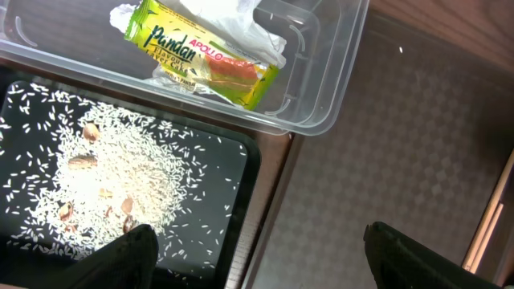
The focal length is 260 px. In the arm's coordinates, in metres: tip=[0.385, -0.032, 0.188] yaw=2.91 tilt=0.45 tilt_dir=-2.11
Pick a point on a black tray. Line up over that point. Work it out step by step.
Black tray: at (234, 165)
Spot straight below the gripper: (233, 170)
Error right in the picture ~ 0.002 m
Error up in the picture ~ 0.006 m
Picture right, in the arm's axes = (cos(yaw), sin(yaw)) = (cos(2.91), sin(2.91)) = (-0.973, 0.230)
Picture up, in the arm's axes = (-sin(yaw), cos(yaw)) = (-0.230, -0.973)
Move = error right * picture right + error up * picture up = 0.002 * (-0.973, 0.230) + 0.006 * (-0.230, -0.973) = (-0.003, -0.005) m
Target = tip + move = (0.385, -0.032) + (-0.003, -0.005) = (0.382, -0.037) m
Distance to move = sqrt((-0.003)**2 + (-0.005)**2) = 0.006 m
Already lined up (within 0.02 m)? 0.006 < 0.02, so yes
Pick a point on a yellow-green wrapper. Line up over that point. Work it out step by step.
Yellow-green wrapper: at (201, 60)
Spot straight below the gripper: (233, 170)
Error right in the picture ~ -0.032 m
Error up in the picture ~ 0.110 m
Picture right, in the arm's axes = (cos(yaw), sin(yaw)) = (cos(2.91), sin(2.91)) = (-0.973, 0.230)
Picture up, in the arm's axes = (-sin(yaw), cos(yaw)) = (-0.230, -0.973)
Move = error right * picture right + error up * picture up = -0.032 * (-0.973, 0.230) + 0.110 * (-0.230, -0.973) = (0.006, -0.114) m
Target = tip + move = (0.385, -0.032) + (0.006, -0.114) = (0.391, -0.146) m
Distance to move = sqrt(0.006**2 + (-0.114)**2) = 0.114 m
Already lined up (within 0.02 m)? 0.114 >= 0.02, so no
